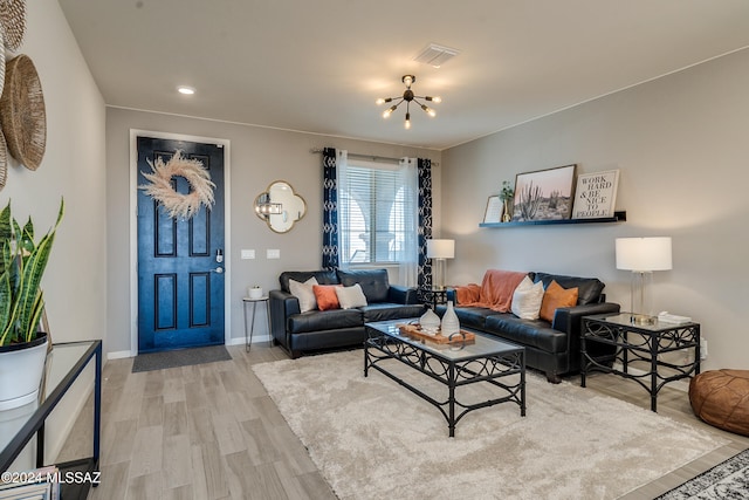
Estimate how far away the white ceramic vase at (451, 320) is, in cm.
308.8
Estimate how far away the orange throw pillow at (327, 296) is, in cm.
467.6
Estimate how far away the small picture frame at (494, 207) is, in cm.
538.3
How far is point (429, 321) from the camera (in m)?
3.250
